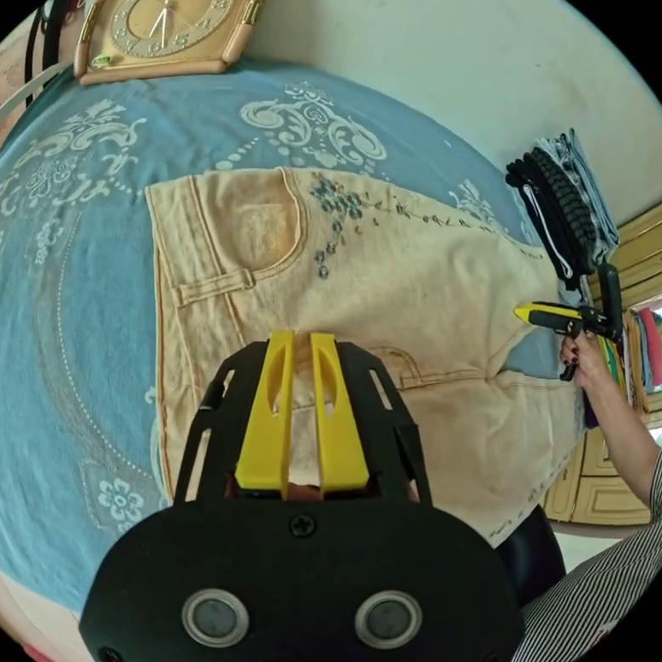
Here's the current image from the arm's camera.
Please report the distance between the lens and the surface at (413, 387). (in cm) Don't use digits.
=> Twenty-eight centimetres.
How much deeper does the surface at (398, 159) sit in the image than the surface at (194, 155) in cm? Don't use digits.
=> Nineteen centimetres.
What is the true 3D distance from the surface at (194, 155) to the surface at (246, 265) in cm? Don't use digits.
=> Twenty-three centimetres.
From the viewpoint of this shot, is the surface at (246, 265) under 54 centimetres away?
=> Yes.
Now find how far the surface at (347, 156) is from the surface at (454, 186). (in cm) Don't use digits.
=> Thirty-three centimetres.
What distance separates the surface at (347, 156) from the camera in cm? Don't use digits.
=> Thirty-nine centimetres.
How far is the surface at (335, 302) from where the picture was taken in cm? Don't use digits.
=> Twenty-seven centimetres.
